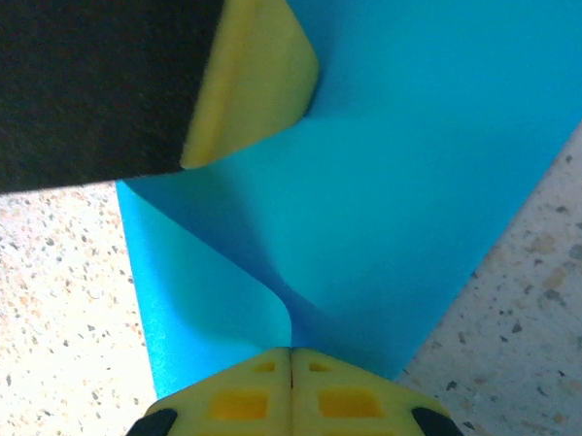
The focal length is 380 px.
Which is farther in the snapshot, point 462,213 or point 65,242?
point 65,242

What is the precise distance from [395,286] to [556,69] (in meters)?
0.053

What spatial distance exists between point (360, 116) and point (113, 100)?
54 millimetres

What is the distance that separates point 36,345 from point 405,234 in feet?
0.511

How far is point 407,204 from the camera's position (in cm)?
8.4

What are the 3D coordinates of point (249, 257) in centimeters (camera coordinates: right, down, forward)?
(-1.1, 1.1, 10.2)

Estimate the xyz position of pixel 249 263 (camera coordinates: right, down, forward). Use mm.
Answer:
(-11, 12, 102)

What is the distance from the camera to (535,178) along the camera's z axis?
0.244 feet

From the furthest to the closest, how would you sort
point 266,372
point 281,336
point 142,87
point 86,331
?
point 86,331 > point 281,336 > point 266,372 > point 142,87

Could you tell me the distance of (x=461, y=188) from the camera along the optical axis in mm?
80

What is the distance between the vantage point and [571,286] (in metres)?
0.073

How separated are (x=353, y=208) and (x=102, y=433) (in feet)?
0.420

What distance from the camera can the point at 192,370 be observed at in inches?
4.39

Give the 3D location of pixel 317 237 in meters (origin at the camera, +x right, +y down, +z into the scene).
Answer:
(0.006, 0.005, 0.093)

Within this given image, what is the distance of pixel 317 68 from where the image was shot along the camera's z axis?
0.281 feet

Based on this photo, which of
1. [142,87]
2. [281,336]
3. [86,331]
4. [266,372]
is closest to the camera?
[142,87]

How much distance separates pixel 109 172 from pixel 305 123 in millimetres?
49

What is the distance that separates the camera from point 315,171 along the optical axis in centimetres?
9.3

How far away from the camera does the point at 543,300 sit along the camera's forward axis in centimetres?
7.5

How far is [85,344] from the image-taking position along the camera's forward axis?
139 mm

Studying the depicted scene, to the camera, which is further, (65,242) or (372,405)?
(65,242)

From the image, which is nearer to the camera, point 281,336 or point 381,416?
point 381,416

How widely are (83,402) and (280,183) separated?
0.393 feet
